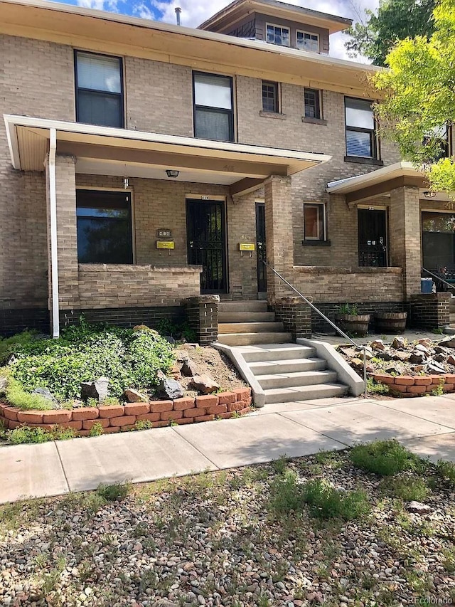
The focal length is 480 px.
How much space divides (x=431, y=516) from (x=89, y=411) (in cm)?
364

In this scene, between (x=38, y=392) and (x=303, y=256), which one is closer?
(x=38, y=392)

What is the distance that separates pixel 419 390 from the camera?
728 cm

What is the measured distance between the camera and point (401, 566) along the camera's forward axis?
279 centimetres

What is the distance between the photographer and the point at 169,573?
2.74 metres

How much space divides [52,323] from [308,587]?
6.44 metres

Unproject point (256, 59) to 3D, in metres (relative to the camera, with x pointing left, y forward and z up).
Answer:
(-0.72, 11.94, 6.13)

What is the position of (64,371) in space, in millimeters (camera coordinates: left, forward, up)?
(2136, 6219, -893)

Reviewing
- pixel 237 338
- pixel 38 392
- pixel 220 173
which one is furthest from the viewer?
pixel 220 173

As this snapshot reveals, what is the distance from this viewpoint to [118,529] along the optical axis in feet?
10.5

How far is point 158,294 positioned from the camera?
29.0 feet

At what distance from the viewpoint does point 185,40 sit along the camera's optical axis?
11.0m

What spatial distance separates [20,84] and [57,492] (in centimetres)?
936

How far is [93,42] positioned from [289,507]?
1086cm

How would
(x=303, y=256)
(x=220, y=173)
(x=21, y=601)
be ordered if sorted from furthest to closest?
1. (x=303, y=256)
2. (x=220, y=173)
3. (x=21, y=601)

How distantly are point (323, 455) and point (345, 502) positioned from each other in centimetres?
110

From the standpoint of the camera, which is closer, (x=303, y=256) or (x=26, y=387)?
(x=26, y=387)

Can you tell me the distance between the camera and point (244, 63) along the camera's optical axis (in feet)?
39.6

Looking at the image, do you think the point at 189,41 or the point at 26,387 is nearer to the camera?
the point at 26,387

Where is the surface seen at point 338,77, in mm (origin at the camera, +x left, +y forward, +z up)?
(-3040, 13062, 6197)

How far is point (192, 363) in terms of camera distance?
6.99 meters

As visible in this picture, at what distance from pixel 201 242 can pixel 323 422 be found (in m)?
6.95

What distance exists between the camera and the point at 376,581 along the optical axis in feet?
8.68
